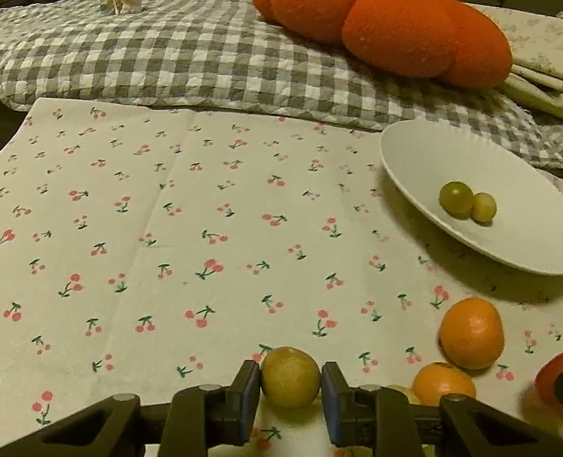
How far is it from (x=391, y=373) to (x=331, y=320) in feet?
0.154

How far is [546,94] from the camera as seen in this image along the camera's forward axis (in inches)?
21.40

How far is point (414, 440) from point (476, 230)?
281 millimetres

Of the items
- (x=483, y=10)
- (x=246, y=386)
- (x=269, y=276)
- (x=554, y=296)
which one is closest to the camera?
(x=246, y=386)

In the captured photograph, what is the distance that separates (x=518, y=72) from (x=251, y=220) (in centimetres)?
57.6

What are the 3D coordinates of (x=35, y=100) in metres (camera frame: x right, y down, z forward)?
(-0.279, -0.155, 0.370)

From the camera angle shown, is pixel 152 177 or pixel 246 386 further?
pixel 152 177

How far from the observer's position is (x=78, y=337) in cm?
18.6

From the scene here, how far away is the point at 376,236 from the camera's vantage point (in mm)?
279

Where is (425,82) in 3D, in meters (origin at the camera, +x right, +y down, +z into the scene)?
(0.176, -0.187, 0.445)

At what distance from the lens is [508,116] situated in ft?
1.507

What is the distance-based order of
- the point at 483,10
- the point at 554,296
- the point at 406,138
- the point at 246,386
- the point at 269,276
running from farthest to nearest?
1. the point at 483,10
2. the point at 406,138
3. the point at 554,296
4. the point at 269,276
5. the point at 246,386

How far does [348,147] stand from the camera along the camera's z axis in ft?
1.243

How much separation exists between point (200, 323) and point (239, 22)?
402 mm

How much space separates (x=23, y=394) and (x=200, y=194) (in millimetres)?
188

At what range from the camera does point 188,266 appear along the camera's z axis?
0.237 meters

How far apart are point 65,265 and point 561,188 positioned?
0.527m

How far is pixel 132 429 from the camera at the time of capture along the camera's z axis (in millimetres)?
81

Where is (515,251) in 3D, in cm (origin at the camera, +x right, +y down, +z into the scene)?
(19.4, 1.4, 28.5)

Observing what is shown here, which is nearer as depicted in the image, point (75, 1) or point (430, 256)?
point (430, 256)

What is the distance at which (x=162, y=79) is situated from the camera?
1.244 feet

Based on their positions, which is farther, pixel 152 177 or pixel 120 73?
pixel 120 73

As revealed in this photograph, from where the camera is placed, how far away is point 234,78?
0.388 m
